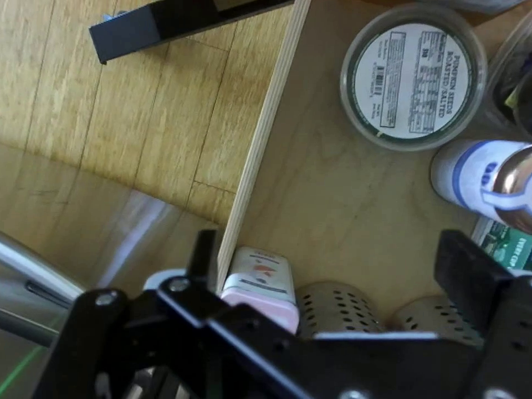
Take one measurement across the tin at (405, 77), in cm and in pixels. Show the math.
True span: about 12.1 cm
Endpoints: (339, 77), (486, 77)
Span in the image = 486 - 339 = 147 px
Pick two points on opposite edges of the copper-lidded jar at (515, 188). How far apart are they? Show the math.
True span: about 6.5 cm
Endpoints: (511, 226), (520, 141)
Span in the image = sqrt((520 - 511)^2 + (226 - 141)^2) = 85 px
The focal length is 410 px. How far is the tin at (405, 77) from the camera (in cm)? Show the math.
Depth = focal length * true span / span in the image = 410 * 12.1 / 147 = 33.7 cm
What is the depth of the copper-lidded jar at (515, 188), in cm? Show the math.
Depth = focal length * true span / span in the image = 410 * 6.5 / 85 = 31.4 cm
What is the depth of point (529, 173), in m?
0.294
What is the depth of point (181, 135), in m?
0.986
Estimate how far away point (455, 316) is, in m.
0.395
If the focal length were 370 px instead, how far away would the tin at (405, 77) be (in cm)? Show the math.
Depth = focal length * true span / span in the image = 370 * 12.1 / 147 = 30.5 cm
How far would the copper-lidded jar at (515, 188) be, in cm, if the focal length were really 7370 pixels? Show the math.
Depth = focal length * true span / span in the image = 7370 * 6.5 / 85 = 563.6 cm
